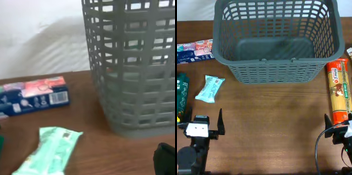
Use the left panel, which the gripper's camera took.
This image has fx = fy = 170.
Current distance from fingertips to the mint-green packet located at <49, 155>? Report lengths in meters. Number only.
0.184
